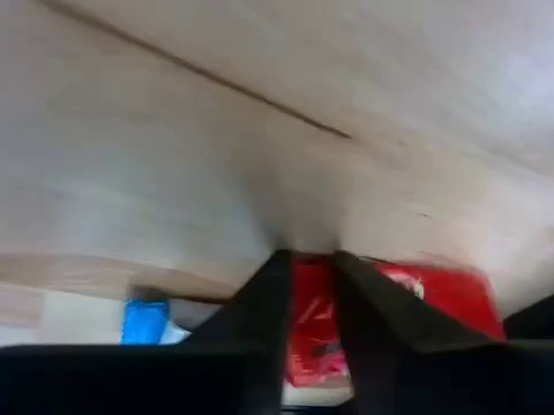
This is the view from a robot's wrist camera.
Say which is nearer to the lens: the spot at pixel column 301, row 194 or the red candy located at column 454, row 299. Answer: spot at pixel column 301, row 194
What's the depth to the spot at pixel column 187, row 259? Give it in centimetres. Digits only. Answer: 9.7
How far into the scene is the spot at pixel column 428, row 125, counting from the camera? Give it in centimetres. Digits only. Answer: 7.1
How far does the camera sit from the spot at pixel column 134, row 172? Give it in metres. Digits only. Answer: 0.071
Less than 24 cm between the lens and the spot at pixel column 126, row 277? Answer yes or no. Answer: yes
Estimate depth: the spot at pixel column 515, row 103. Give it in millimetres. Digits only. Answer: 70
